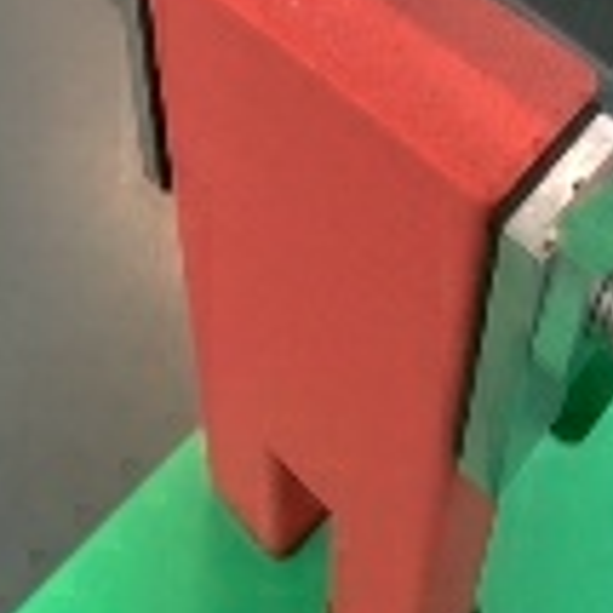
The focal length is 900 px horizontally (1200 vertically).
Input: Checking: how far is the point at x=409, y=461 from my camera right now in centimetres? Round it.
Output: about 14 cm
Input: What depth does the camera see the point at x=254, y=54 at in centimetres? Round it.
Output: about 12 cm
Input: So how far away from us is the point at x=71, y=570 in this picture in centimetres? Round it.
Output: about 20 cm
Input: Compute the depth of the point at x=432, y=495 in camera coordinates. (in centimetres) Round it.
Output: about 14 cm
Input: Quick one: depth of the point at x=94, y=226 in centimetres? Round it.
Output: about 32 cm
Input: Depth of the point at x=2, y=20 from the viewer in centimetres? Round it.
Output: about 38 cm
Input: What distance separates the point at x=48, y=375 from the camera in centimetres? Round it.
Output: about 29 cm
